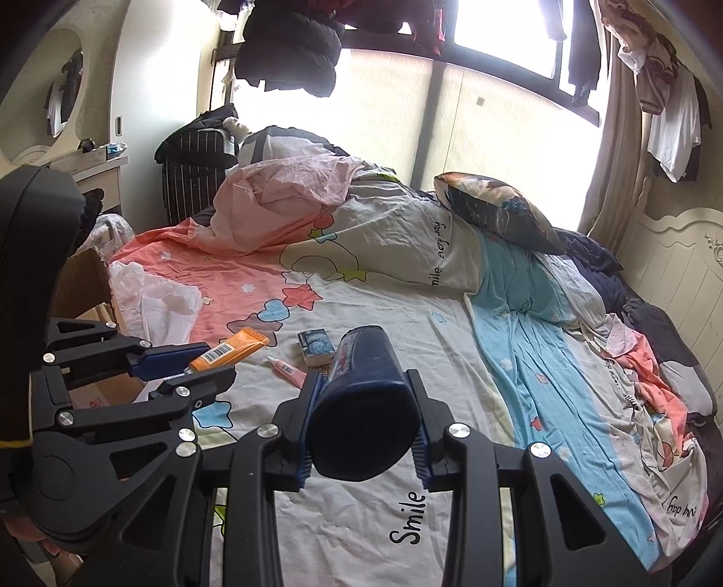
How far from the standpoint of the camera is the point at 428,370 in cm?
42.9

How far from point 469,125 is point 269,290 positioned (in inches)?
50.73

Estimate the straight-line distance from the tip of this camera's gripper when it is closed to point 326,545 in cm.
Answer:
21.8

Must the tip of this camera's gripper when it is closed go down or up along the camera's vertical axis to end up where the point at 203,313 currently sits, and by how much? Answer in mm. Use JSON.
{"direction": "up", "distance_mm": 28}

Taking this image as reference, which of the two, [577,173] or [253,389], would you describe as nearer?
[253,389]

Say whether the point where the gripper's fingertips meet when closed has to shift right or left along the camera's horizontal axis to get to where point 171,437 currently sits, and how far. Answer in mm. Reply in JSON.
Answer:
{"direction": "left", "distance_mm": 68}

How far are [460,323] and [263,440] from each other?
0.53 m

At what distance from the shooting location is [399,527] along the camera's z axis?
0.758 ft

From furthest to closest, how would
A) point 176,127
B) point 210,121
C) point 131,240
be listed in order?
point 176,127, point 210,121, point 131,240

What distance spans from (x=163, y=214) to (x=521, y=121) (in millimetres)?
1816

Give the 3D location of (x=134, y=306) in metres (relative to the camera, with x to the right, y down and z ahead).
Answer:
(-0.452, -0.004, 0.416)

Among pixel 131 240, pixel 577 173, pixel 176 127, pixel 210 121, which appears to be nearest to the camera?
pixel 131 240

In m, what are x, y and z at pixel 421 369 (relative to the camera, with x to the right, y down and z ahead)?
(0.095, 0.096, 0.429)

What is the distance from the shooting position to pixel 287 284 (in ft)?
1.85

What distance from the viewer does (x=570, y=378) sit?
444mm

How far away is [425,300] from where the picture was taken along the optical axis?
59.3cm

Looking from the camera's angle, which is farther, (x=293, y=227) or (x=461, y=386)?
(x=293, y=227)

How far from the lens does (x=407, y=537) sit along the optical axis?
0.723 feet

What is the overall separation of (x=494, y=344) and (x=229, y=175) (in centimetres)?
74.5

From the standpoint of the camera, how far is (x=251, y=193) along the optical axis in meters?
0.59

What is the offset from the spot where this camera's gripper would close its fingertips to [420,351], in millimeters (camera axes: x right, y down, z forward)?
(98, 36, 333)

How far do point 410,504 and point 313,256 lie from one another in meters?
0.53

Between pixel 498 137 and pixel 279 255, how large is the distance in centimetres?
126.1

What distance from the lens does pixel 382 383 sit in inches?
3.15

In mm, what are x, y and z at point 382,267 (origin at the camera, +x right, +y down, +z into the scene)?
(46, -93, 618)

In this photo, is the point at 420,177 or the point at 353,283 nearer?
the point at 353,283

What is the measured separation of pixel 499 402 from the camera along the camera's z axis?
365 millimetres
